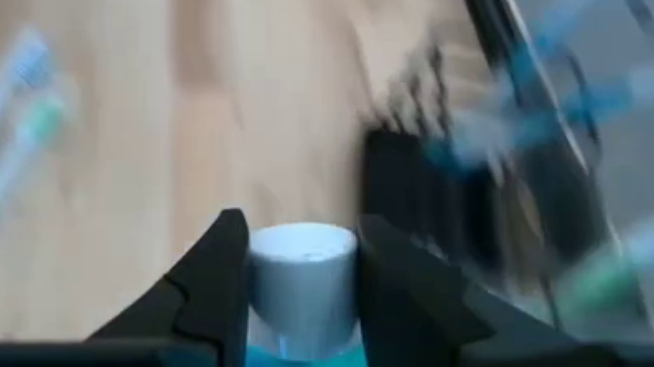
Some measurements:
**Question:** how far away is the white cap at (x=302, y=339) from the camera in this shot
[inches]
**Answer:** Roughly 4.0 inches

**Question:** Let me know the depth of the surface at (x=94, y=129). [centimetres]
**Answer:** Roughly 28.9 centimetres

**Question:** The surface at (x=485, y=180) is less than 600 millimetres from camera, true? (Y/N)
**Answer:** Y

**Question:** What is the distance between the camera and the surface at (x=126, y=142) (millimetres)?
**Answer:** Roughly 291 millimetres

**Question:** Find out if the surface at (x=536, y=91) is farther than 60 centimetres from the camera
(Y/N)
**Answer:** N

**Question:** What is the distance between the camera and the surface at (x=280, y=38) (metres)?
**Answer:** Roughly 0.357 metres

